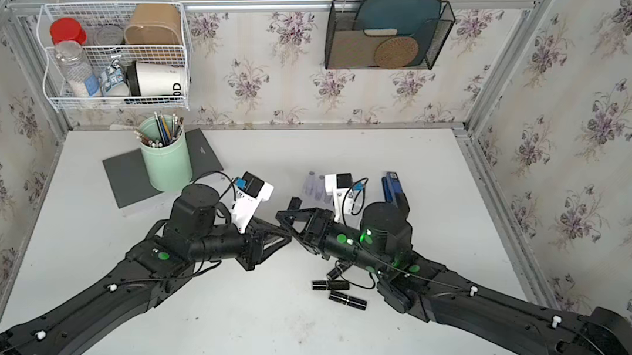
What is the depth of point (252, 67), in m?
1.137
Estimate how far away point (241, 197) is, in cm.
68.1
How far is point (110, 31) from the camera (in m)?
0.950
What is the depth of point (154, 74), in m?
0.947
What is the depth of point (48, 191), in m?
1.084
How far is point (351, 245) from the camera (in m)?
0.677
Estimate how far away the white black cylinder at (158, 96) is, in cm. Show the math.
Edge pixels: (131, 97), (185, 95)
True size: about 11.9 cm
Size in pixels = sqrt((185 - 131)^2 + (97 - 95)^2) = 54 px
Focal length: about 430 px
Depth = focal length * true size / size in pixels = 430 * 11.9 / 54 = 94.8 cm
